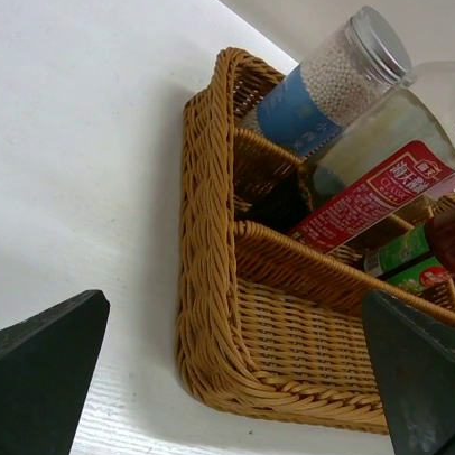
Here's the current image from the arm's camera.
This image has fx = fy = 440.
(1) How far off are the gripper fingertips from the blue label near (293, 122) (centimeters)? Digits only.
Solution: 21.9
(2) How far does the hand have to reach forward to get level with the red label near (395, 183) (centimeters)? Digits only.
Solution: 11.0
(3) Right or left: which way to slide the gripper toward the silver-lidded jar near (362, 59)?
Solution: right
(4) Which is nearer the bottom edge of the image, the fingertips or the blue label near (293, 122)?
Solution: the fingertips
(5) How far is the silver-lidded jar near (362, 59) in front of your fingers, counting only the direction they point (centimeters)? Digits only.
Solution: 20.2
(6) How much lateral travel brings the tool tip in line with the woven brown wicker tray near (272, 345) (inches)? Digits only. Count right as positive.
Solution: +0.9
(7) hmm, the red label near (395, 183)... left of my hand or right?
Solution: right
